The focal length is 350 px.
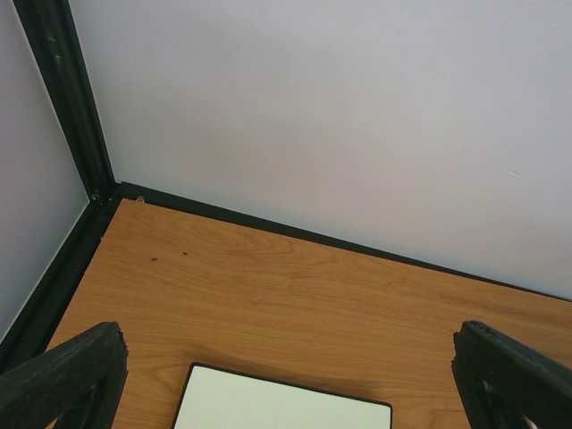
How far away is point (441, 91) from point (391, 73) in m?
0.05

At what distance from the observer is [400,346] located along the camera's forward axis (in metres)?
0.43

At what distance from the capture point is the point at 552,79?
0.29 m

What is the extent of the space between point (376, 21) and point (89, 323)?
0.40m

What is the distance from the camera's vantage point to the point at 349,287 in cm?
46.5

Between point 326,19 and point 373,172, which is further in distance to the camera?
point 373,172

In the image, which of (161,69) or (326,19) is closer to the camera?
(326,19)

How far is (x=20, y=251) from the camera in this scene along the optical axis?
374 mm

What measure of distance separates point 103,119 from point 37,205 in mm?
121

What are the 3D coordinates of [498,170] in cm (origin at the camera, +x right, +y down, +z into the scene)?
(23.2, -4.9, 37.4)

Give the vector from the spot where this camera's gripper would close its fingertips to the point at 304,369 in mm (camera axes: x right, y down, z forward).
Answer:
(22, 138, 297)

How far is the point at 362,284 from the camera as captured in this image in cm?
47.1

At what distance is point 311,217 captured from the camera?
1.625 ft

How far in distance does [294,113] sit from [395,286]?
27.6cm

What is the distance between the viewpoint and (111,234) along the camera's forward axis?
1.407 ft

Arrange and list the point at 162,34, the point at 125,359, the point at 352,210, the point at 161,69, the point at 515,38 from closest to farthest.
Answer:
the point at 125,359
the point at 515,38
the point at 162,34
the point at 161,69
the point at 352,210

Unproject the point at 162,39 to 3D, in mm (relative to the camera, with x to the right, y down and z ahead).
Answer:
(-110, -160, 316)

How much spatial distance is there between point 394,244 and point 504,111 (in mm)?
243

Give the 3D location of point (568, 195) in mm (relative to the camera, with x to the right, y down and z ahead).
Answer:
(319, -23, 385)

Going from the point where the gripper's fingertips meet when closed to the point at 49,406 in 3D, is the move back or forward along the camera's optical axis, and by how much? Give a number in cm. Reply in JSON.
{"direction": "back", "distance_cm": 2.9}

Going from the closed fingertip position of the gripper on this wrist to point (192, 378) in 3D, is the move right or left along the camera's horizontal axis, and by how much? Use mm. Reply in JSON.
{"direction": "left", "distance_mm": 90}

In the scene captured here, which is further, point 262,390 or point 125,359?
point 262,390

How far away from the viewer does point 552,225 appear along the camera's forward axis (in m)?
0.43

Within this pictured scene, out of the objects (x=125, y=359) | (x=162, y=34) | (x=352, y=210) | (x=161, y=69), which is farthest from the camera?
(x=352, y=210)

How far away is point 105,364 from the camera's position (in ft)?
0.28

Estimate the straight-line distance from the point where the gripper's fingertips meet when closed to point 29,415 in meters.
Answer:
0.06

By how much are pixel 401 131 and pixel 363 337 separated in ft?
0.81
